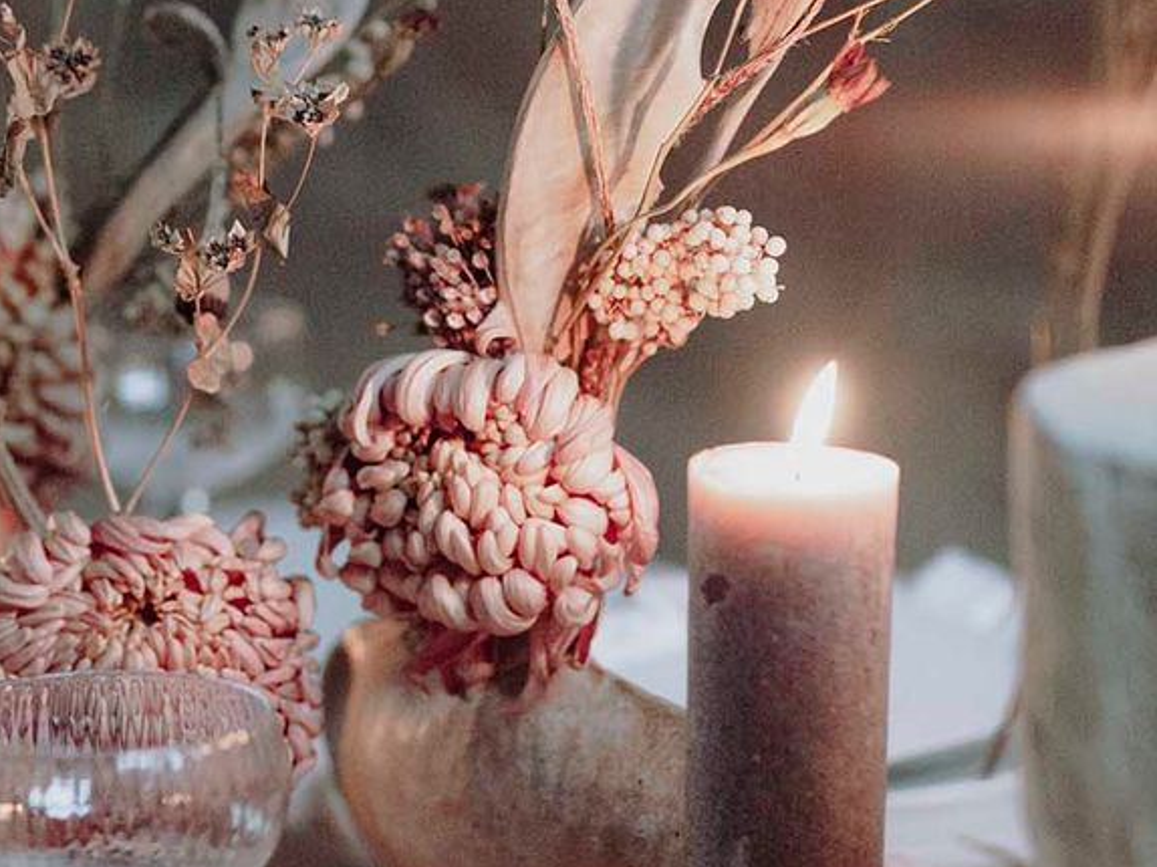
The camera is separated from the white berry cluster at x=686, y=277 by 92cm.
The distance between the lens and the pillar candle at x=789, y=676 is 85cm.
The actual distance between the white berry cluster at x=686, y=277 and the dried chrysanthemum bloom at x=152, y=609 is close to 19cm.
The straight-line distance between the pillar candle at x=789, y=676 and the curved dried leaf at x=660, y=57 is 19cm.
Measured from the camera, the curved dried leaf at x=660, y=57 is 93cm away.
